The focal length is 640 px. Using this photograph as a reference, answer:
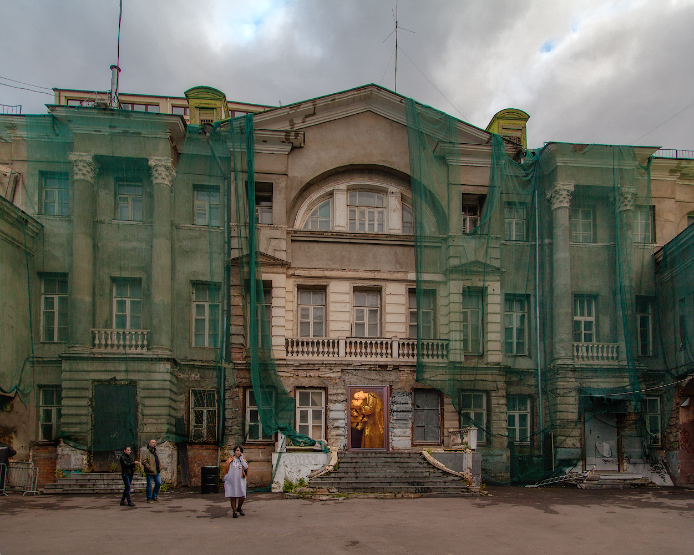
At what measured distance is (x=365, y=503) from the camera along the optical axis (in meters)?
15.9

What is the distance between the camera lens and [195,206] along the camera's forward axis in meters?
21.9

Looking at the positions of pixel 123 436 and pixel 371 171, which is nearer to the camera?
pixel 123 436

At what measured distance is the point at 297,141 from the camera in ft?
73.0

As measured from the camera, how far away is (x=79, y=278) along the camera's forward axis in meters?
19.8

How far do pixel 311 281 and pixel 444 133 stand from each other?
697 centimetres

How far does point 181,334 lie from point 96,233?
4.21 m

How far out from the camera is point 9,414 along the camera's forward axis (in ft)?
62.5

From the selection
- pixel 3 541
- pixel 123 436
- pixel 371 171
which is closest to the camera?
pixel 3 541

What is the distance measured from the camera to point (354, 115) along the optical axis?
23094 millimetres

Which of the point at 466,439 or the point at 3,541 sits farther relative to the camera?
the point at 466,439

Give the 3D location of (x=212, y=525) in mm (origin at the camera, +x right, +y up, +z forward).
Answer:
(-2619, -4843, 12469)

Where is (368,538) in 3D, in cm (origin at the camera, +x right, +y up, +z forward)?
(37, -463, 1134)

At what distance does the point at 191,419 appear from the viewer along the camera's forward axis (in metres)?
20.9

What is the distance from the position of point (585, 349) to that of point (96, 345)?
1574cm

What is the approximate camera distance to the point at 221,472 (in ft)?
64.9

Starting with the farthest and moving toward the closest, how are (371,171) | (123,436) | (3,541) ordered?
(371,171)
(123,436)
(3,541)

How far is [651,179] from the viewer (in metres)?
23.5

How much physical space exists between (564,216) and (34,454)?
18805 mm

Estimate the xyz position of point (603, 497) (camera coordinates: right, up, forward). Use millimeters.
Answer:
(7152, -6110, 17797)

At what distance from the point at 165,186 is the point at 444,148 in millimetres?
9552

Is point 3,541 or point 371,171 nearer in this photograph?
point 3,541

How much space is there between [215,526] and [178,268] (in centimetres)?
1045
